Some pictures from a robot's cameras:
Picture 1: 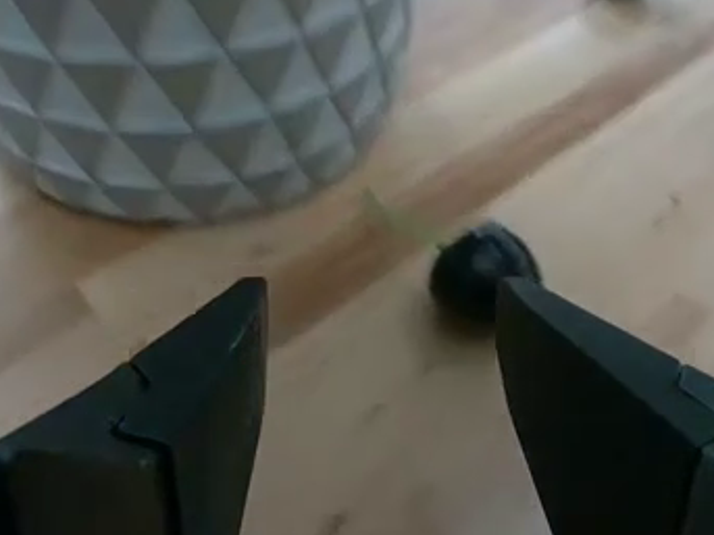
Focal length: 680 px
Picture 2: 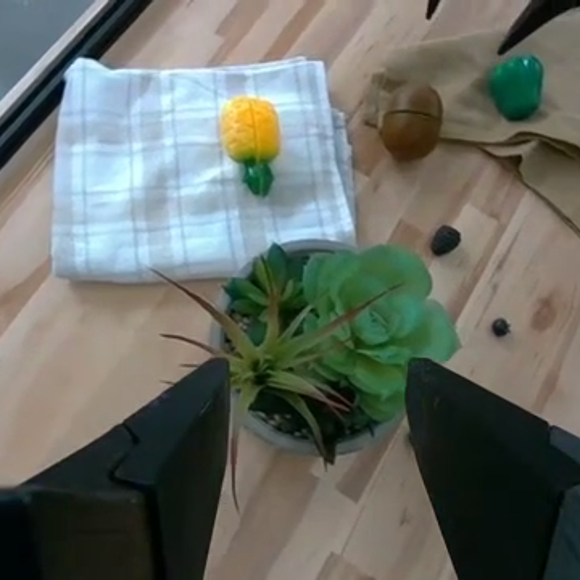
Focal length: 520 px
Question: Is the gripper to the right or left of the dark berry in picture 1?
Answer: left

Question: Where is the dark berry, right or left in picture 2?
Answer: right

